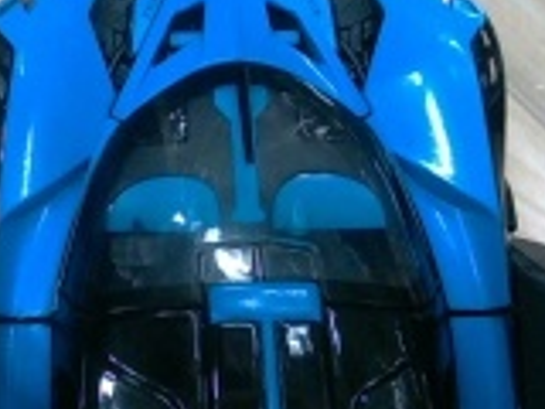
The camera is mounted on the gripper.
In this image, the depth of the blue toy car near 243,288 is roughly 0.069 m.
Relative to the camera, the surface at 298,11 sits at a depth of 0.087 m.
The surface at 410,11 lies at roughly 0.088 m from the camera.
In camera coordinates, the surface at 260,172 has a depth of 0.079 m.
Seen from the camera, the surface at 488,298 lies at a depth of 0.080 m.
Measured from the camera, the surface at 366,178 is 0.080 m away.
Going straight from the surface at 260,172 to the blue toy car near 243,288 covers 0.015 m.
